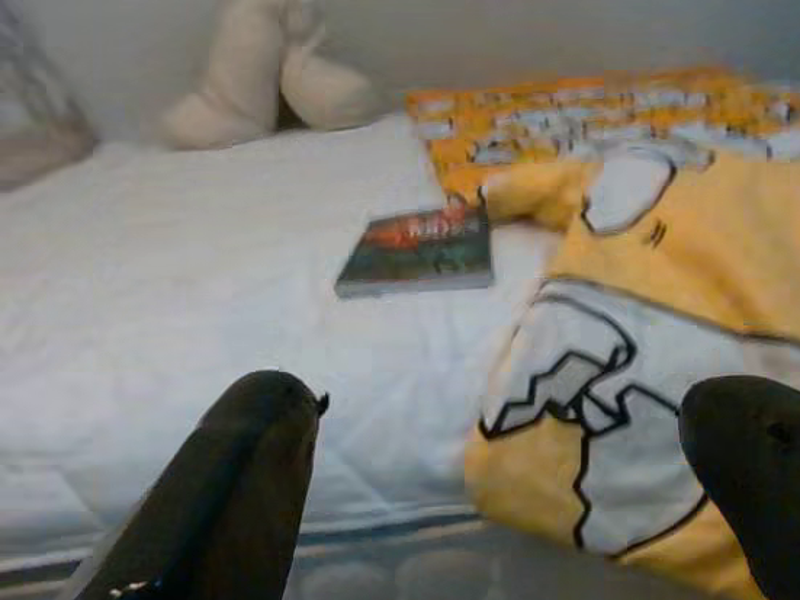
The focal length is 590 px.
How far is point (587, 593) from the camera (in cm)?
44.5
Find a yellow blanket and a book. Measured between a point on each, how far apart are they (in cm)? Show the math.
Yellow blanket: pixel (726, 305), depth ≈ 43.1 cm
Book: pixel (418, 244), depth ≈ 59.7 cm
Difference in the image plane ≈ 24.7 cm
Depth difference = 59.7 - 43.1 = 16.6 cm
Total distance = √(difference in the image plane² + depth difference²) = √(24.7² + 16.6²) = 29.8 cm
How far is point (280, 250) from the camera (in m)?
0.660
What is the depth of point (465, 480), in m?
0.393
